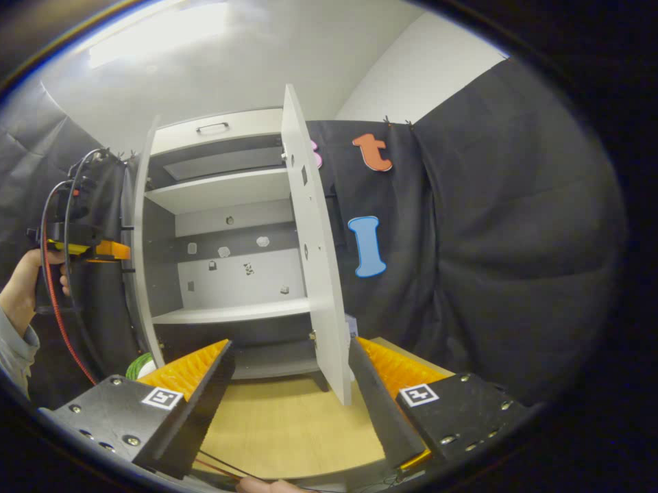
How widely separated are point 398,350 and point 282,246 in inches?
27.34

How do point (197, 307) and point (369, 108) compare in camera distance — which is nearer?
point (197, 307)

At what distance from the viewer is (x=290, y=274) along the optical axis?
839mm

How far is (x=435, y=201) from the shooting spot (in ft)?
3.326

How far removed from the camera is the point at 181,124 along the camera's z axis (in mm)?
531

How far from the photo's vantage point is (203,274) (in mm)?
763

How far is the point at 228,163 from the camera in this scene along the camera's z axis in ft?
2.375

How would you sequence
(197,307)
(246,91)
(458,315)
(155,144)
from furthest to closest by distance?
(246,91)
(458,315)
(197,307)
(155,144)

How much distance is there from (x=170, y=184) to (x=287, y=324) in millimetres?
807

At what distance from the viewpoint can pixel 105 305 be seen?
62.6 centimetres

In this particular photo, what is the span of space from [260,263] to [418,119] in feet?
4.380

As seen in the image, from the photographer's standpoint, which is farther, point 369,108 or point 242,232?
point 369,108

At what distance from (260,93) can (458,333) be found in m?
2.581

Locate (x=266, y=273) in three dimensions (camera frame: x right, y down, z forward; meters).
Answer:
(-0.242, 0.120, 0.824)

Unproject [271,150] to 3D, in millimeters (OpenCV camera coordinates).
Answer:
(-194, -397, 704)

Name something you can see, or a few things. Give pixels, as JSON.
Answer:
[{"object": "wooden floor", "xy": [283, 425]}]

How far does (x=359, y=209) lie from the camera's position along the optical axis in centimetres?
100.1

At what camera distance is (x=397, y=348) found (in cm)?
83.1
